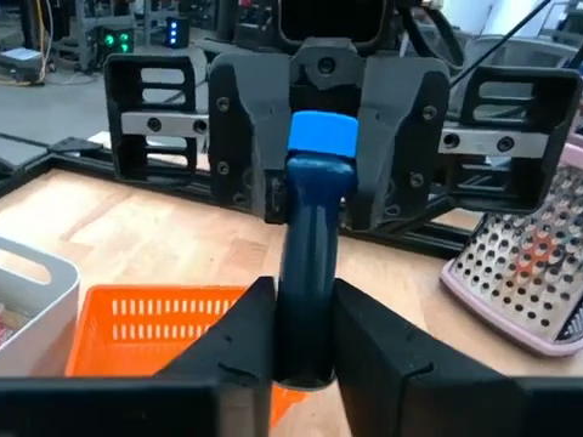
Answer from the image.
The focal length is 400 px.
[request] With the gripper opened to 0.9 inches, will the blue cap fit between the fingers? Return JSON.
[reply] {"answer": true}
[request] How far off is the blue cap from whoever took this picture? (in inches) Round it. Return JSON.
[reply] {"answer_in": 4}
